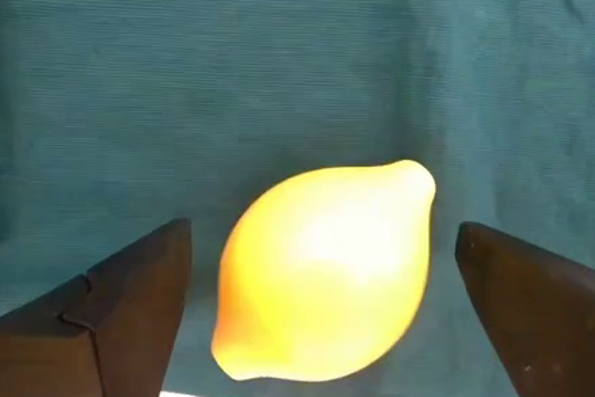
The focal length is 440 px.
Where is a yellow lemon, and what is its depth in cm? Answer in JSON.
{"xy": [325, 264], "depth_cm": 9.3}
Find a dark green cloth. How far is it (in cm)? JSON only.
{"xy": [114, 67], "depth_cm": 10.4}
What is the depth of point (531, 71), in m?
0.11
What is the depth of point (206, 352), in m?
0.12
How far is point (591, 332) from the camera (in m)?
0.07
